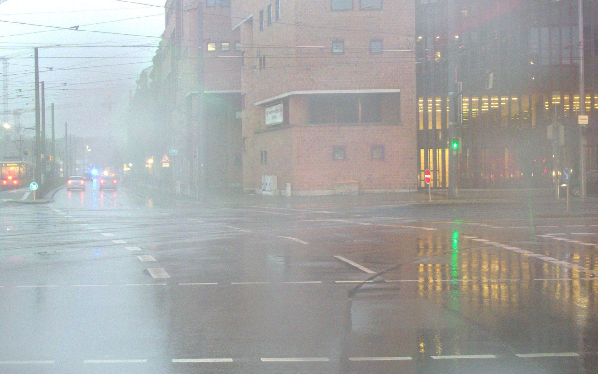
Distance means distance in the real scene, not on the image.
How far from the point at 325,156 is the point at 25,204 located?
19287 mm

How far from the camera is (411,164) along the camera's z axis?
66707 millimetres

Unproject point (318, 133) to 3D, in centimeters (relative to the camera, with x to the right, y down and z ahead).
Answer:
(133, -311, 6707)

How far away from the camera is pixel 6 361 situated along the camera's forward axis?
27.1 ft

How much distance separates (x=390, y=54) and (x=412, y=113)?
3.96m

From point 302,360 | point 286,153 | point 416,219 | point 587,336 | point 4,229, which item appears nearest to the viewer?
point 302,360

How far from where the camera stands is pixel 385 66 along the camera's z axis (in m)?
66.7

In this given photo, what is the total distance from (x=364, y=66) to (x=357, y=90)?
5.14 feet

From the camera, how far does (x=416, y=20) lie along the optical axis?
2625 inches

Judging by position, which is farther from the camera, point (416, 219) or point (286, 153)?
point (286, 153)

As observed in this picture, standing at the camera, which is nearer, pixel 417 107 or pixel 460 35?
pixel 460 35

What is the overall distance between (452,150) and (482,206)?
85.1 ft

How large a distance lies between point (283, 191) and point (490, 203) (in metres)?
30.0

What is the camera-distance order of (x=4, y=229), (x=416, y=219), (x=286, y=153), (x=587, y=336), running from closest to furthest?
(x=416, y=219)
(x=587, y=336)
(x=4, y=229)
(x=286, y=153)

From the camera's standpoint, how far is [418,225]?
27.2 m

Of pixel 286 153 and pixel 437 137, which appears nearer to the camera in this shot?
pixel 437 137

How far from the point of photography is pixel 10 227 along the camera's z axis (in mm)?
57129

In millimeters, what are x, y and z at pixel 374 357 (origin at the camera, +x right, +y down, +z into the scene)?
(627, 1398, 8604)

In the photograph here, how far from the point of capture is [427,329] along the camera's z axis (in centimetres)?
1025

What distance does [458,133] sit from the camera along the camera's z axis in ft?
193

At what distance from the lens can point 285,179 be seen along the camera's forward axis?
71586mm

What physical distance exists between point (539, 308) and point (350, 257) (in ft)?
83.1

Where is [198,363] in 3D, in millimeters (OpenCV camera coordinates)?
(-762, 1382, 8255)
